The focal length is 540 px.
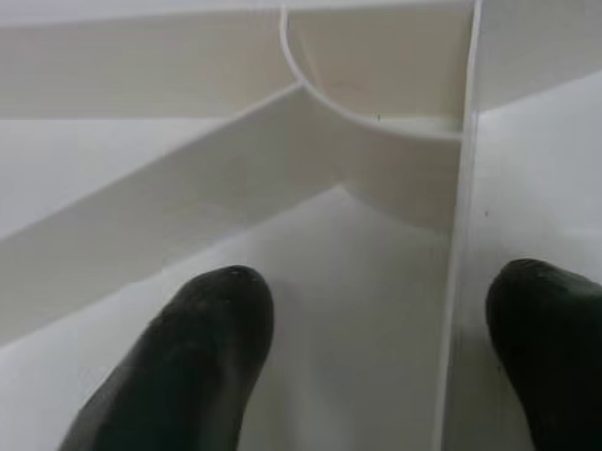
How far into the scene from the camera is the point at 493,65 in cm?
11.8

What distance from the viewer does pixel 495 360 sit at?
0.306ft

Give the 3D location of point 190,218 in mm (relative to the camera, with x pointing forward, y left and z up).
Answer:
(130, 26, 1)

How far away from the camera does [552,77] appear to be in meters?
0.11

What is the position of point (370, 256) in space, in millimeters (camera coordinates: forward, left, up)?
(121, -16, -7)

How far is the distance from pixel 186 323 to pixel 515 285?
2.54 inches

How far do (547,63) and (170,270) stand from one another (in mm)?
100

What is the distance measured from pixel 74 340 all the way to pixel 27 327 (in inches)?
0.62

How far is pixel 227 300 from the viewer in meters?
0.09

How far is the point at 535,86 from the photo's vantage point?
0.11 metres

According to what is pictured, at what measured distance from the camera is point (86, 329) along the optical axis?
0.470 ft

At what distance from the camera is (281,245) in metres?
0.13

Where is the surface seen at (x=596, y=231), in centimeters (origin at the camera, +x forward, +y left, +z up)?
(9.9, -5.6, -0.1)

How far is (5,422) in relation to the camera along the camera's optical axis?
140mm

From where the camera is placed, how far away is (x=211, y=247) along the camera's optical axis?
13.8cm

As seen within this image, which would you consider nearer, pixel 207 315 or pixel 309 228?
pixel 207 315

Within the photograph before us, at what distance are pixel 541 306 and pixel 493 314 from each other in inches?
0.81

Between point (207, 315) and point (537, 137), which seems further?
point (537, 137)

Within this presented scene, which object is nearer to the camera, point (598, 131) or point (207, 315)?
point (207, 315)

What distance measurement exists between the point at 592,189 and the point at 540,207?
0.035ft

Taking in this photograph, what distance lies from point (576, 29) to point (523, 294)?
0.06 m
